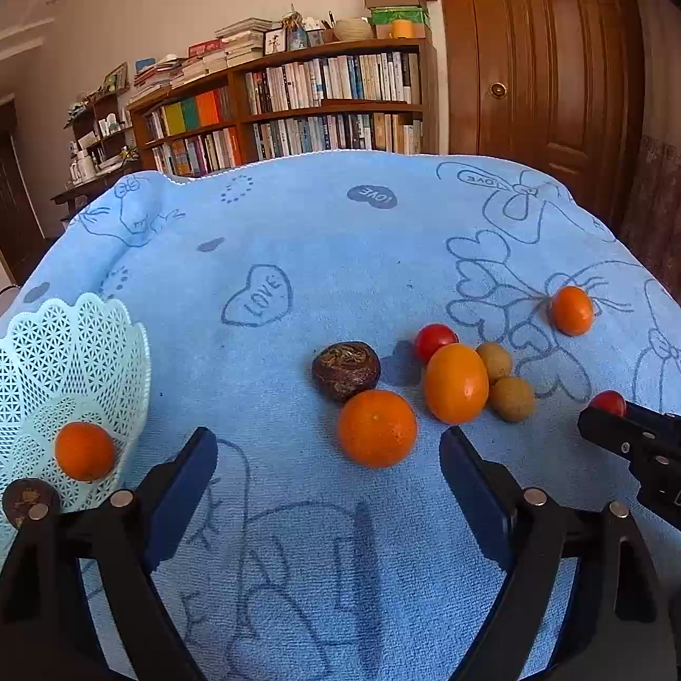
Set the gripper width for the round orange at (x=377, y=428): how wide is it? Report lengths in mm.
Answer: 39 mm
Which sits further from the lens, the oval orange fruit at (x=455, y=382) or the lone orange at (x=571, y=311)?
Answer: the lone orange
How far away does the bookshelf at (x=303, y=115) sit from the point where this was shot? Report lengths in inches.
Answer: 43.5 in
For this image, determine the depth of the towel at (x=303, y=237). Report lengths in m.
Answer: 0.324 m
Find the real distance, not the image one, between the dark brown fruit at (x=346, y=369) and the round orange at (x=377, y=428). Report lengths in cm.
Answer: 4.5 cm
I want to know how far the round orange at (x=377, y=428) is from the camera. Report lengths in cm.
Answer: 14.3 cm
